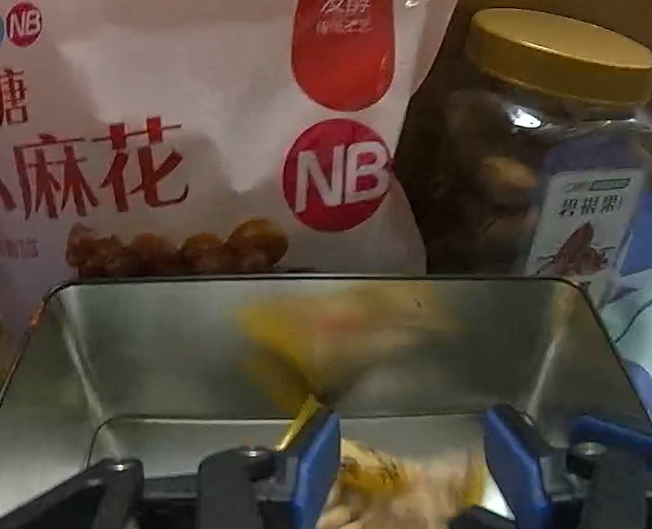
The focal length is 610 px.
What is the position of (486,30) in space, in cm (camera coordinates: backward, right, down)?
(-24.7, 6.8, -10.4)

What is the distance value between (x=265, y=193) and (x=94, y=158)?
6.4 cm

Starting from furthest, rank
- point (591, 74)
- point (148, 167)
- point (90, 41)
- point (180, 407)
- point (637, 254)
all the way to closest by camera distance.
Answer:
point (637, 254), point (180, 407), point (591, 74), point (148, 167), point (90, 41)

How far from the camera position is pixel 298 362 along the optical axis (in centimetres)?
24.2

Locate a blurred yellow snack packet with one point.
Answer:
[390, 495]

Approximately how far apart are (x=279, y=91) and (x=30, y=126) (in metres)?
0.09

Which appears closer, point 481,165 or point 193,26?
point 193,26

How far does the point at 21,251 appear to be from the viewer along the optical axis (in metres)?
0.22

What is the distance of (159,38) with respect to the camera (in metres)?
0.20

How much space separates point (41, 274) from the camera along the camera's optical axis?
0.23 m

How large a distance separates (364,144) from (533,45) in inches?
3.29

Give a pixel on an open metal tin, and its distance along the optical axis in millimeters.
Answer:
(160, 357), 238 millimeters

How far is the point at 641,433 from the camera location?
113 millimetres

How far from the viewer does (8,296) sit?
240mm

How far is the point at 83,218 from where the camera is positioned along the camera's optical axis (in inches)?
8.44

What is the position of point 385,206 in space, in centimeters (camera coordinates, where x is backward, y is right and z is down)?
(-24.4, 2.4, -2.3)

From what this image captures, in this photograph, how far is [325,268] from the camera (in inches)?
9.58

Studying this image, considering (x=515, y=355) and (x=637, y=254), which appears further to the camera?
(x=637, y=254)

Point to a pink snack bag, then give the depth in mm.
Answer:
(160, 87), 201 mm
